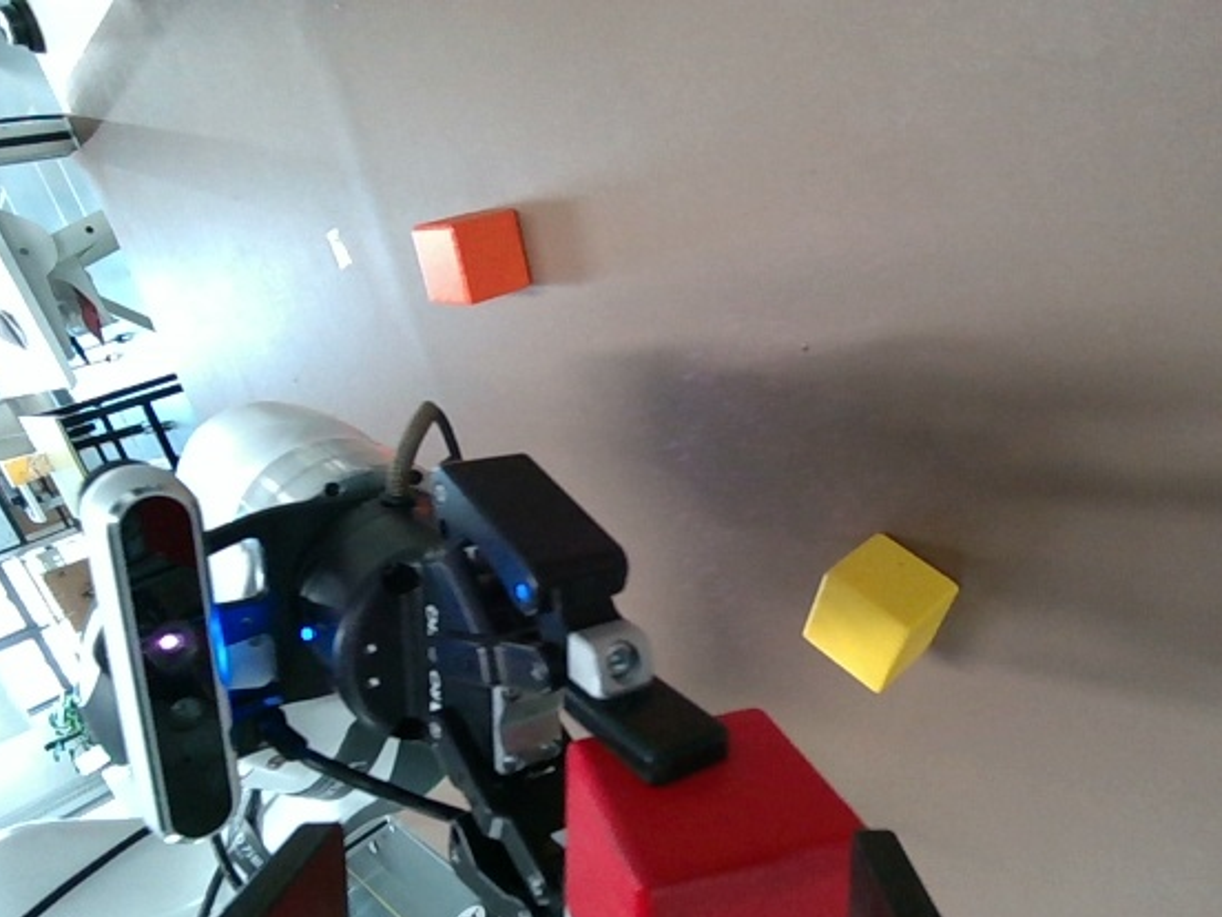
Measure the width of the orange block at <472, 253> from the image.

Approx. 6.9 centimetres

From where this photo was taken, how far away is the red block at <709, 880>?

Approx. 16.2 centimetres

